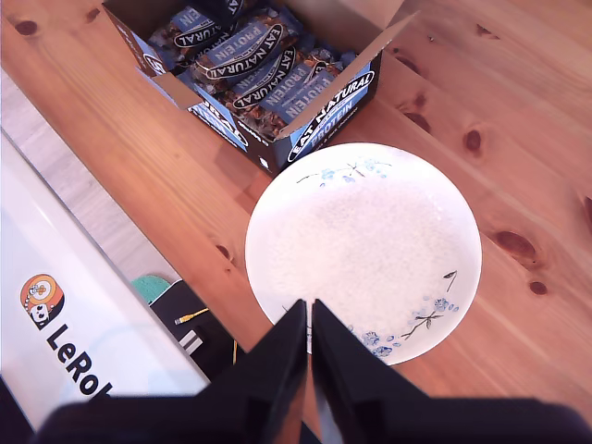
Which is further off, the spot at (543,121) or the spot at (334,372)? Tell me briefly.
Farther: the spot at (543,121)
What distance separates the spot at (146,362) from the camera? Tell me briefly.
Around 35.2 cm.
From the camera's point of view, which is nearer: the spot at (175,175) or the spot at (435,379)? Tell me briefly.
The spot at (435,379) is nearer the lens.
